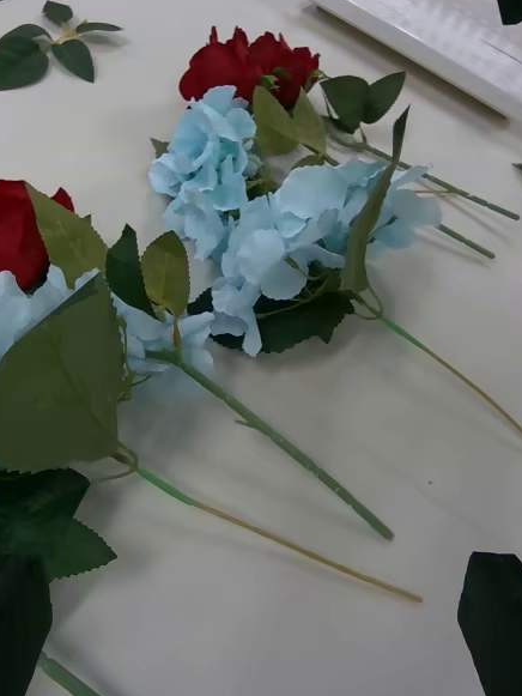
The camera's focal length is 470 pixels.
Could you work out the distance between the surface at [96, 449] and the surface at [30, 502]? 1.6 inches or so.
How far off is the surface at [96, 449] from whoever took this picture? The depth is 9.3 inches.
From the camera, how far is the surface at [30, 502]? Estimated at 9.2 inches.
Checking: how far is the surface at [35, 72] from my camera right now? 16.3 inches from the camera.
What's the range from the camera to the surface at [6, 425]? That's 7.2 inches.
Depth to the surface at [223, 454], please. I'd say 11.4 inches.
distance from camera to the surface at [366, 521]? Estimated at 11.4 inches.
